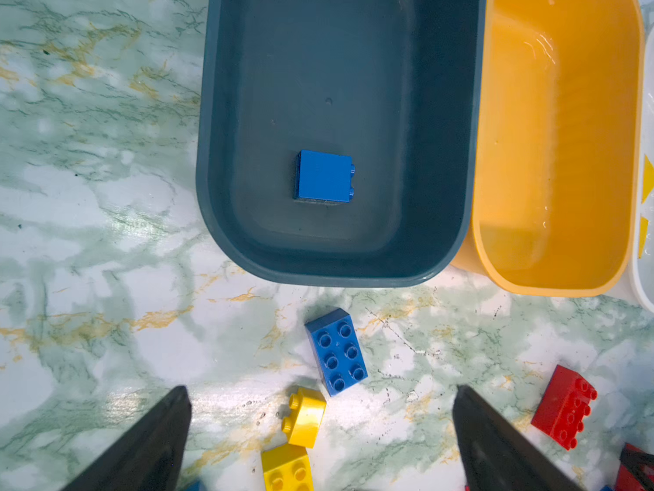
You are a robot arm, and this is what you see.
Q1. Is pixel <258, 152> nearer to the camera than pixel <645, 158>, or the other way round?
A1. pixel <258, 152>

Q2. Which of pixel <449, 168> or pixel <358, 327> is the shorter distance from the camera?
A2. pixel <449, 168>

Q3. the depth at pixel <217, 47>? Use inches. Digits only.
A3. 5.5

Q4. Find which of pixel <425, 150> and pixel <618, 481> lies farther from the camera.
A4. pixel <618, 481>

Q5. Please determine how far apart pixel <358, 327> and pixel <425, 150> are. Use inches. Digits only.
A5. 5.6

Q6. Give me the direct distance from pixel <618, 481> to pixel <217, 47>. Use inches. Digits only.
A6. 21.8

